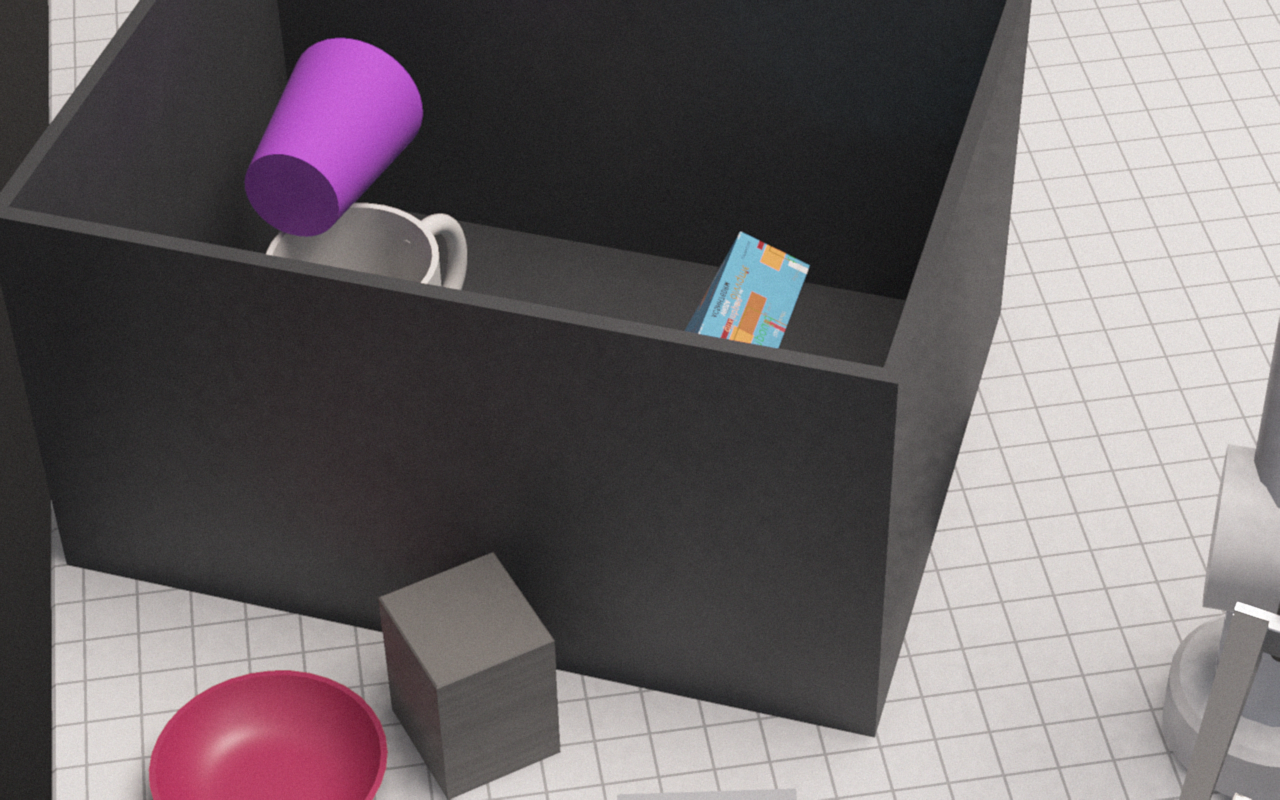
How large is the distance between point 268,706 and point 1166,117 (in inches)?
25.34

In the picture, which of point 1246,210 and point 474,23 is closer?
point 474,23

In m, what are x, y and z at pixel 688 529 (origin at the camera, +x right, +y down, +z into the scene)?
(0.021, 0.056, 1.185)

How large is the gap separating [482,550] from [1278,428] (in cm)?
35.5

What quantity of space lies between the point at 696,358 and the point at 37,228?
0.292 m

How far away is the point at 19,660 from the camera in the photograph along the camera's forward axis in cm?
223.5

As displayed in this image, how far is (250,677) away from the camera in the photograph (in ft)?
4.082

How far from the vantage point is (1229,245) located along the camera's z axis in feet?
4.879

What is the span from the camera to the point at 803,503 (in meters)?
1.154

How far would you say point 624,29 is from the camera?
1.386m

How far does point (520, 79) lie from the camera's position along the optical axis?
56.20 inches

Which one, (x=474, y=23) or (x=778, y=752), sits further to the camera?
(x=474, y=23)

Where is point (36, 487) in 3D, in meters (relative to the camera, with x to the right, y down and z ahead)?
(-0.523, 0.076, 2.379)

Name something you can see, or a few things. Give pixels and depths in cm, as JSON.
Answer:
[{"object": "cup", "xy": [331, 135], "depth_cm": 132.3}]

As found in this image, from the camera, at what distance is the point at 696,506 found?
46.21 inches

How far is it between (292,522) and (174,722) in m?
0.105

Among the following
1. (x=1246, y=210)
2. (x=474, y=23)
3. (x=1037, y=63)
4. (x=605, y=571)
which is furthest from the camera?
(x=1037, y=63)

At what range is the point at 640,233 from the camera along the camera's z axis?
147.6 cm
